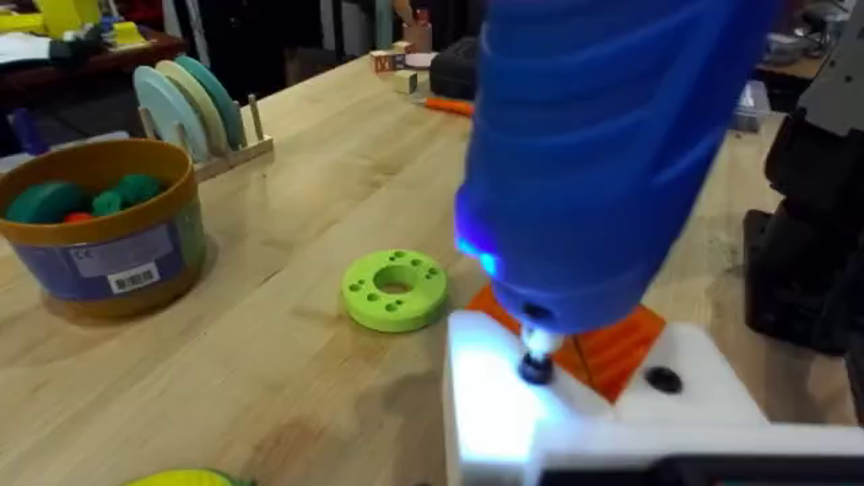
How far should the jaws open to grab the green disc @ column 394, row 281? 8.5cm
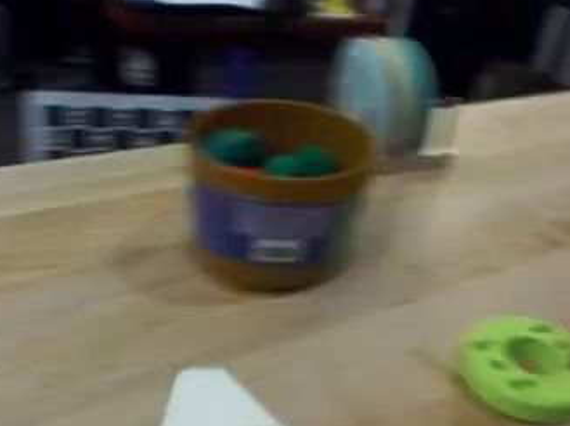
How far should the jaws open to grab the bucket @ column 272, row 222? 11.8cm
